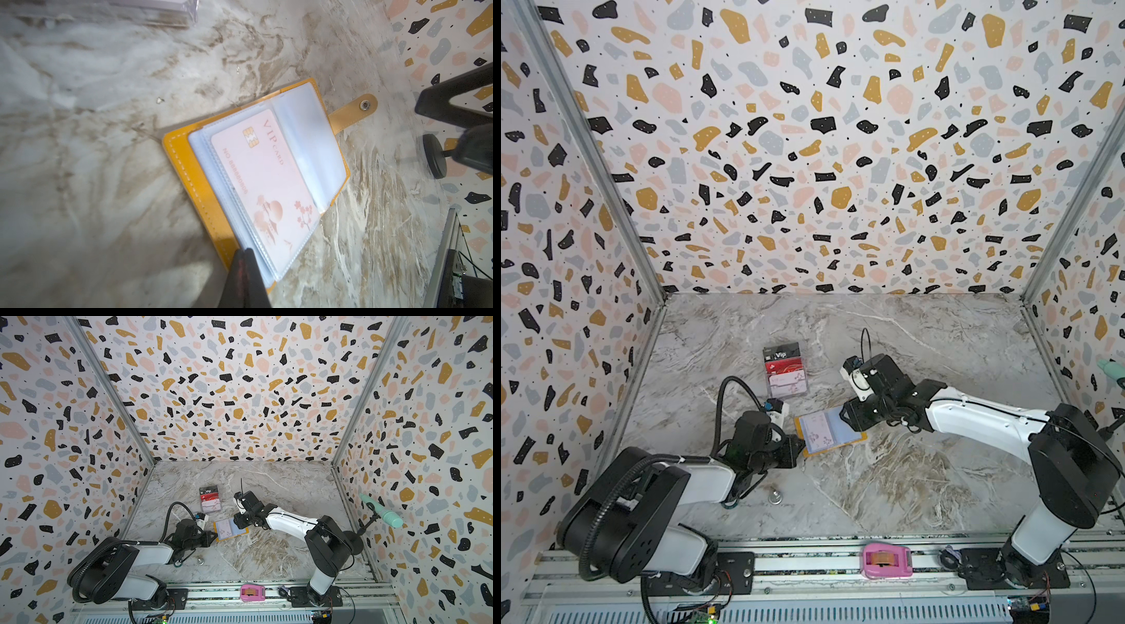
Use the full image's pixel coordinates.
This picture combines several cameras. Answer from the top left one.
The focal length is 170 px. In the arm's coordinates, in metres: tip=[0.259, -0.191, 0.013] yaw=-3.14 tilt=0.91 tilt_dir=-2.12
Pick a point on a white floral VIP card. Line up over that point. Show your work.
White floral VIP card: pixel (266, 181)
Going straight down, the gripper lands at: (234, 259)
Gap right in the picture ≈ 0.016 m
Gap up in the picture ≈ 0.042 m
Picture right, in the arm's axes = (cos(yaw), sin(yaw)) = (cos(-3.14), sin(-3.14)) = (-1.000, -0.002)
Picture up, in the arm's axes = (-sin(yaw), cos(yaw)) = (0.002, -1.000)
Move = gap right × picture right + gap up × picture up = 0.016 × (-1.000, -0.002) + 0.042 × (0.002, -1.000) = (-0.016, -0.042) m
New position = tip + move = (0.259, -0.191) + (-0.016, -0.042) = (0.243, -0.233) m
Distance to move = √((-0.016)² + (-0.042)²) = 0.045 m
Lined up already (within 0.02 m)? 0.045 ≥ 0.02, so no
